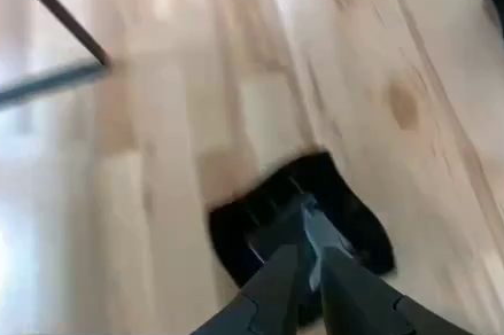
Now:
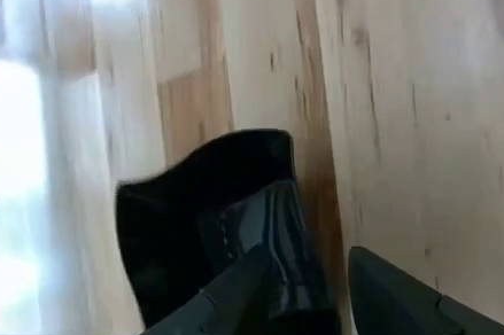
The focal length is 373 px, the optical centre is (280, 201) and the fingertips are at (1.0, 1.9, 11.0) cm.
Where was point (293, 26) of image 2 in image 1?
[293, 120]
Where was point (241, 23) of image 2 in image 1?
[259, 120]
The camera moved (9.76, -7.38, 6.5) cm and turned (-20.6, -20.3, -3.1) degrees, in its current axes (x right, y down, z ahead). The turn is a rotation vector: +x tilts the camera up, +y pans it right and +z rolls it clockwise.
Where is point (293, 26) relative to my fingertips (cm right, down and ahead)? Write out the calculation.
In image 1: (293, 120)
Lens distortion: small
With the camera's turn undone = (293, 120) rotated by (20.6, 20.3, 3.1) degrees = (460, -52)
Shift in x = 460 - 293 = 167 px
Pixels from centre = 460 - 280 = 180 px
Depth = (focal length * move right - pixels from centre * move ahead) / shift = (373 * 9.76 - 180 * 6.5) / 167 = (3640.48 - 1170) / 167 = 2470.48 / 167 = 14.8 cm
Right of the camera = (x - centre x) * depth / focal length = (293 - 280) * 14.8 / 373 = 0.5 cm
Down from the camera = (y - centre y) * depth / focal length = (26 - 201) * 14.8 / 373 = -6.9 cm
Offset = (right, down, depth) - fingertips = (0.5, -6.9, 14.8) - (1.0, 1.9, 11.0) = (-0.5, -8.8, 3.8) cm
If I closed now, would that point be between the fingertips? no
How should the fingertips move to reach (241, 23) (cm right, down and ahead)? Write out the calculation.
In image 1: (259, 120)
Lens distortion: small
With the camera's turn undone = (259, 120) rotated by (20.6, 20.3, 3.1) degrees = (414, -48)
Shift in x = 414 - 241 = 173 px
Pixels from centre = 414 - 280 = 134 px
Depth = (focal length * move right - pixels from centre * move ahead) / shift = (373 * 9.76 - 134 * 6.5) / 173 = (3640.48 - 871) / 173 = 2769.48 / 173 = 16.0 cm
Right of the camera = (x - centre x) * depth / focal length = (241 - 280) * 16.0 / 373 = -1.7 cm
Down from the camera = (y - centre y) * depth / focal length = (23 - 201) * 16.0 / 373 = -7.6 cm
Offset = (right, down, depth) - fingertips = (-1.7, -7.6, 16.0) - (1.0, 1.9, 11.0) = (-2.7, -9.5, 5.0) cm
If I closed now, would that point be between the fingertips? no
